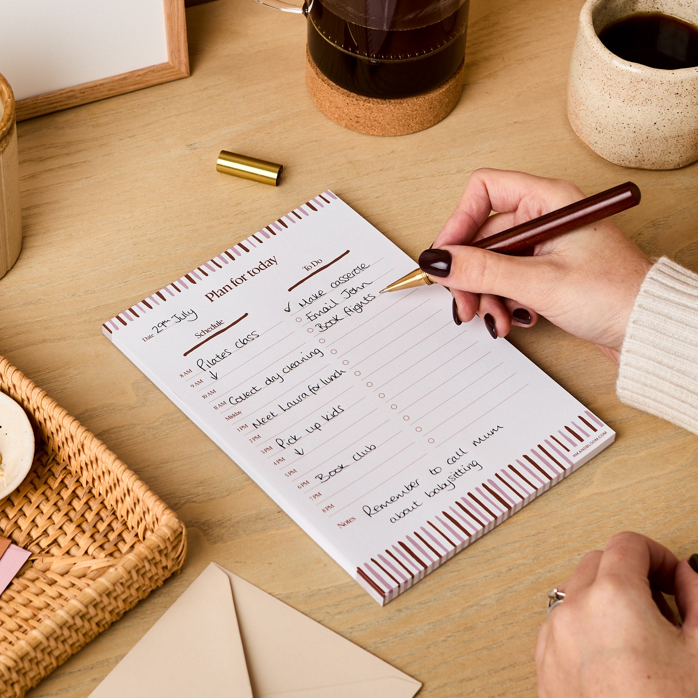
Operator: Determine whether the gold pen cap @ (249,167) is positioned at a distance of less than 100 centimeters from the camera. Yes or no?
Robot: yes
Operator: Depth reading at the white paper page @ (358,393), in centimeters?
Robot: about 55.8 centimeters
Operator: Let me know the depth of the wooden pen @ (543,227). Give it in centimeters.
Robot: about 55.9 centimeters
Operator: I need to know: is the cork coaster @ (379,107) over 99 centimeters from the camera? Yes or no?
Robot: no
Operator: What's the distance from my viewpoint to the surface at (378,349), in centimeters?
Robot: about 57.4 centimeters
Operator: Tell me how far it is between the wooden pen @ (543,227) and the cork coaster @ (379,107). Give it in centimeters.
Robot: about 14.5 centimeters
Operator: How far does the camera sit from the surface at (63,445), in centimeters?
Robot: about 53.5 centimeters
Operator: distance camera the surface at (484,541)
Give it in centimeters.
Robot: about 52.5 centimeters
